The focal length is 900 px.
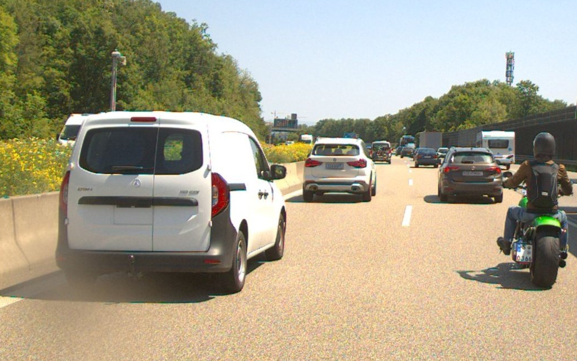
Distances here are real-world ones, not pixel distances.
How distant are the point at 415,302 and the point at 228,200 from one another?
6.90 feet

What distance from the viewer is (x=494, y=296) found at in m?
9.22

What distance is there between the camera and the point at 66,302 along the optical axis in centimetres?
900

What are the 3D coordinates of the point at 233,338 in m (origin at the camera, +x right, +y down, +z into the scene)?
(-0.43, 1.20, 7.36)

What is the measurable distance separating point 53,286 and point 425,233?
8447mm

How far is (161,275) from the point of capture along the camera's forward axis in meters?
8.11

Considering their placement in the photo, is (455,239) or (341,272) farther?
(455,239)

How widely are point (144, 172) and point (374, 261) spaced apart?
4667mm

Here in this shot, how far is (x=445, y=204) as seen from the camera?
78.6 ft

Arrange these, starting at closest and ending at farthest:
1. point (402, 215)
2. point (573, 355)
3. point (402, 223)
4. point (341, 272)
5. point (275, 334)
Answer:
point (573, 355), point (275, 334), point (341, 272), point (402, 223), point (402, 215)

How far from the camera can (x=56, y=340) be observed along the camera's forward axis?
738 centimetres

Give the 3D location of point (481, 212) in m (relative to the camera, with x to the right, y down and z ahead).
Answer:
(4.58, 0.74, 21.15)

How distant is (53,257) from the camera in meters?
8.30

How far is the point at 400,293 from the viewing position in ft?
31.0

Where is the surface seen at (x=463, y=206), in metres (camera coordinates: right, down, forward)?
(4.51, 0.65, 23.12)

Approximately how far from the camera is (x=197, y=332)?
762 centimetres

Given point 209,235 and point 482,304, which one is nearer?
point 209,235

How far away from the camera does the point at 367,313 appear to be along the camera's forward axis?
8.37 m

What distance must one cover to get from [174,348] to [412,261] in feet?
18.2

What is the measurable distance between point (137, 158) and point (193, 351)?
6.45ft

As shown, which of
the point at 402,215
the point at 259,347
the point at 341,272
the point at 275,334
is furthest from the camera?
the point at 402,215

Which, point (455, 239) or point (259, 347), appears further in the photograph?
point (455, 239)

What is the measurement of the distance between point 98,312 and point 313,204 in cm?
1526
